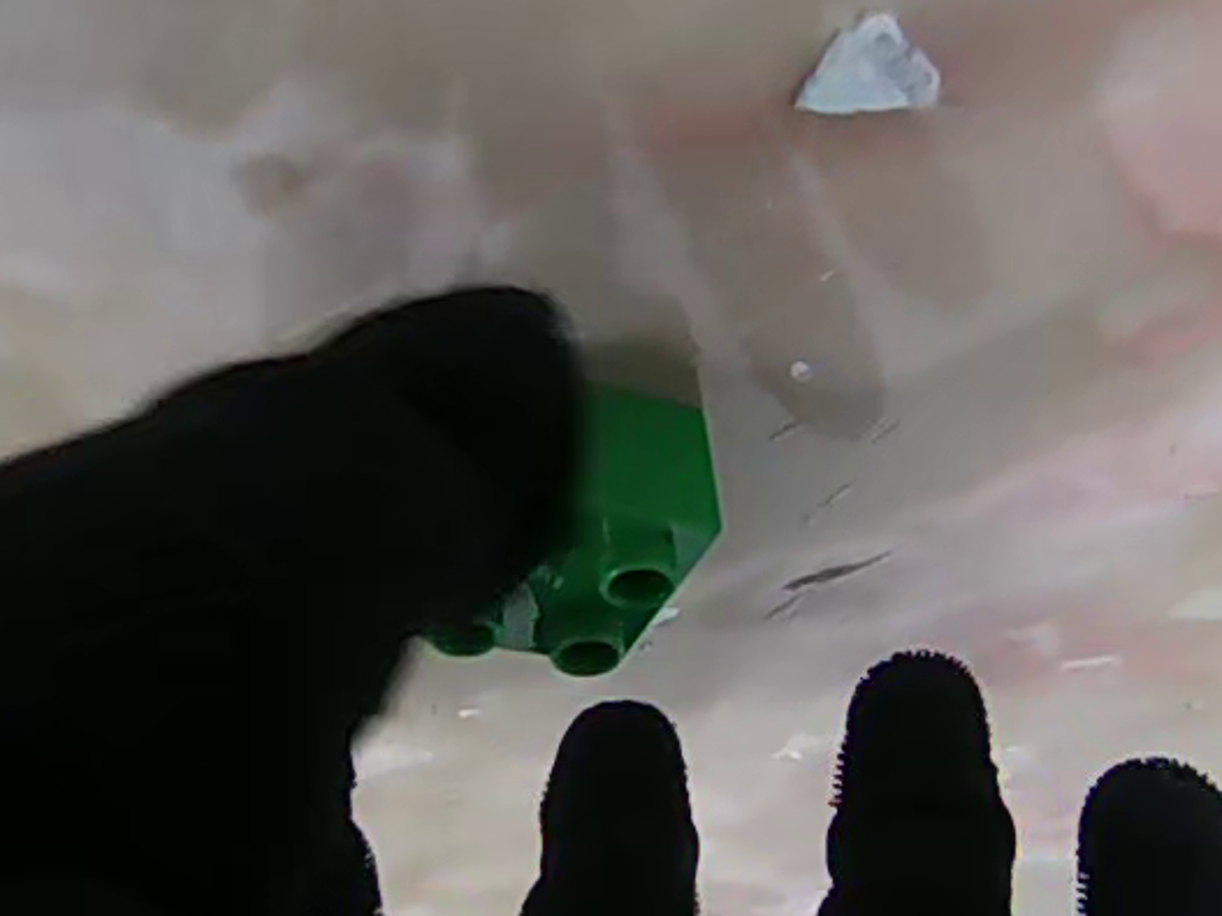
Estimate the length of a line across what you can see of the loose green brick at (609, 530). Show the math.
Physical size ~ 3.7 cm
Endpoints: (533, 652), (688, 405)
Size in pixels = sqrt((688 - 533)**2 + (652 - 405)**2) = 292 px
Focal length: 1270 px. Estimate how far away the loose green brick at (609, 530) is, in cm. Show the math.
Distance from the camera = focal length * physical size / size in pixels = 1270 * 3.7 / 292 = 16.1 cm
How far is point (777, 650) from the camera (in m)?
0.212
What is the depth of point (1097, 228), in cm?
14.7
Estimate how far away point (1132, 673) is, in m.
0.227
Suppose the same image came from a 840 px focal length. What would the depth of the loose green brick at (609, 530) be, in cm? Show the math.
Distance from the camera = focal length * physical size / size in pixels = 840 * 3.7 / 292 = 10.6 cm
